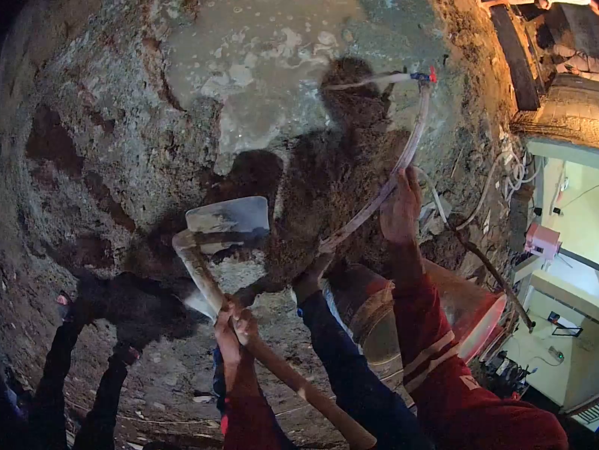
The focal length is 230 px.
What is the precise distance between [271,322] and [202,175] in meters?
0.683

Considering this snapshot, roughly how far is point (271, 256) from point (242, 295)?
0.225m

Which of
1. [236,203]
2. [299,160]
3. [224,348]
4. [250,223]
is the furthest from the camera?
[299,160]

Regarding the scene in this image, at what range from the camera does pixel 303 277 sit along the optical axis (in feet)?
2.640

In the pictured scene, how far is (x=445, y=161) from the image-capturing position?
41.02 inches

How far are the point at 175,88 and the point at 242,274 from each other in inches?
26.09

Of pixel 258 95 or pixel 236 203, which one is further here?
pixel 258 95

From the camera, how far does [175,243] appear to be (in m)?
0.486

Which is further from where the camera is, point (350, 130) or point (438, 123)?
point (438, 123)

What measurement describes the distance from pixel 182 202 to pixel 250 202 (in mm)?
244

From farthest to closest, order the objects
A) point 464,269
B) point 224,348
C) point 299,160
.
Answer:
point 464,269, point 299,160, point 224,348

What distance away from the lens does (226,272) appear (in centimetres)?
60.3

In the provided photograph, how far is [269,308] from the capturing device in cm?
93.2

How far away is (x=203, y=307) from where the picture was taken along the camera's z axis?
0.683 m

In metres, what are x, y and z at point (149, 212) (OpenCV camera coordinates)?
(-0.458, -0.033, 0.595)

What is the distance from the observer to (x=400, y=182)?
0.387 metres

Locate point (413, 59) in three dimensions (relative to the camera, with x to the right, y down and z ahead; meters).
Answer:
(0.446, -0.656, 0.661)

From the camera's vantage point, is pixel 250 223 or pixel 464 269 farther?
pixel 464 269

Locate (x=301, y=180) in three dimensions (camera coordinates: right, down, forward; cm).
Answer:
(0.6, -13.4, 68.6)

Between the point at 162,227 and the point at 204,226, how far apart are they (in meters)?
0.187

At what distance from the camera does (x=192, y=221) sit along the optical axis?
1.580ft

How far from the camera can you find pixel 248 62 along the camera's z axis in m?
0.656

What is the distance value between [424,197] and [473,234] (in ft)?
2.217
